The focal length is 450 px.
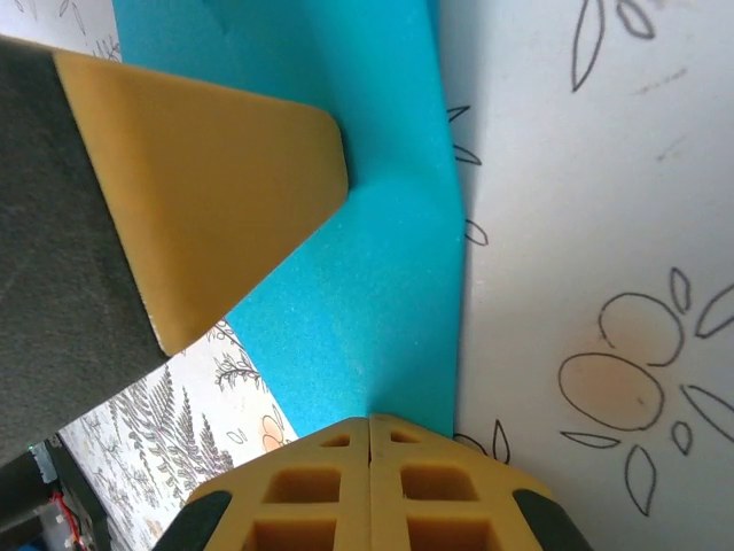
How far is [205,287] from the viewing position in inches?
2.18

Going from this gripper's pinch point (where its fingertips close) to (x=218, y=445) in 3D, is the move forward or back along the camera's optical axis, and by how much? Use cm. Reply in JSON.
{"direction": "forward", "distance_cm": 6.1}

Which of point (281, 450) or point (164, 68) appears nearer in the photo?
point (281, 450)

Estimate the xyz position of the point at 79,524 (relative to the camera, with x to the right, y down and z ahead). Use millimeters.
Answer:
(-231, 200, 359)

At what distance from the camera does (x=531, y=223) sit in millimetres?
61

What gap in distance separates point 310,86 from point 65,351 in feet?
0.180

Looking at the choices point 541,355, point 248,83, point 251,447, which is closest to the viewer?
point 541,355

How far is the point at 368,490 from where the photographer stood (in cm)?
6.4

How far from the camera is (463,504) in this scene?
0.061m

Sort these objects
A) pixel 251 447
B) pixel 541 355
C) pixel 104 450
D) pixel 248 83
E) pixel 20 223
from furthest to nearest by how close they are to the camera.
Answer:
1. pixel 104 450
2. pixel 251 447
3. pixel 248 83
4. pixel 541 355
5. pixel 20 223

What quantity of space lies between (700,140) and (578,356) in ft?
0.098

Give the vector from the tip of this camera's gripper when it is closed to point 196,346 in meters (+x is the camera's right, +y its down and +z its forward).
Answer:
(-0.055, -0.012, 0.049)

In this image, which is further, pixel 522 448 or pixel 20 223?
pixel 522 448

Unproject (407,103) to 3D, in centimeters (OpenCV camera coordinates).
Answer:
(0.6, -2.5, 6.7)

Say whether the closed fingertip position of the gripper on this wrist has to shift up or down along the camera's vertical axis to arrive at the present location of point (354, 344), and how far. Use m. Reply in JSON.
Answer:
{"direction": "up", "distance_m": 0.020}

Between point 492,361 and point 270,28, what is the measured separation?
69 millimetres

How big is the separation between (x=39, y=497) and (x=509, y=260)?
1.510 ft

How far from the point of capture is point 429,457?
0.073 metres

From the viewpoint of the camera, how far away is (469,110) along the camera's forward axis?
62 millimetres

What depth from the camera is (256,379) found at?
12.3 cm

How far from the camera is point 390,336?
8.3 cm

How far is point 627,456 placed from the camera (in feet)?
0.200

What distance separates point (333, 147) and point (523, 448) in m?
0.057

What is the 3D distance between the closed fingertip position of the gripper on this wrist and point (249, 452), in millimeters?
62

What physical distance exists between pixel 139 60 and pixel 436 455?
0.376ft

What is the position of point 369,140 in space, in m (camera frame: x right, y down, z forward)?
(0.000, -0.021, 0.072)

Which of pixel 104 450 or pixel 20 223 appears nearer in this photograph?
pixel 20 223
